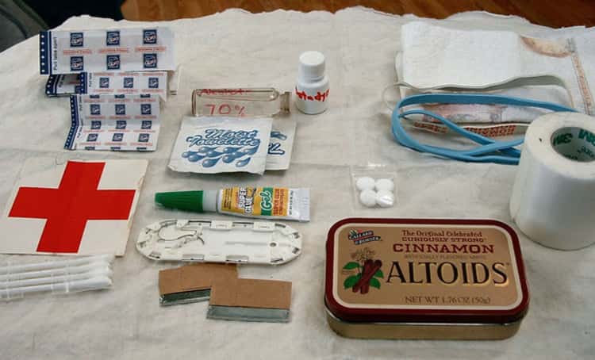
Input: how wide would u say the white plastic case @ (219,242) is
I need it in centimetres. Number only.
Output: 2.0
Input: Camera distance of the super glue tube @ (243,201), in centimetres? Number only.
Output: 49.2
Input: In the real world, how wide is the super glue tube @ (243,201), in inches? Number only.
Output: 0.6
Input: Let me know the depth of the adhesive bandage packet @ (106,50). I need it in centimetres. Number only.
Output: 55.8
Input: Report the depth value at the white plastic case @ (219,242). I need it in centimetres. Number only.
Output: 47.7
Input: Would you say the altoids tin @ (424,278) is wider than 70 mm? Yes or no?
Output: no
